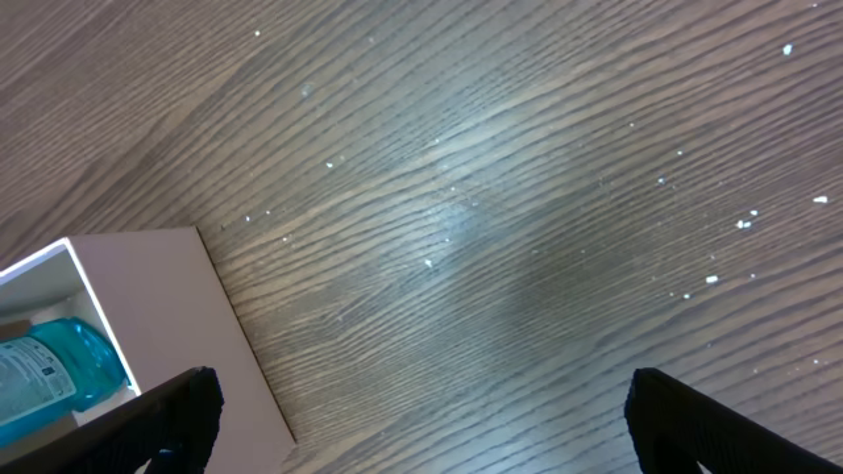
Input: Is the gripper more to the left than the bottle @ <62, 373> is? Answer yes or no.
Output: no
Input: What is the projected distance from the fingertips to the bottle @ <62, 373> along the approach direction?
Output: around 167 mm
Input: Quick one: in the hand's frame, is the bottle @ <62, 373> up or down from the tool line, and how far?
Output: down by 150 mm
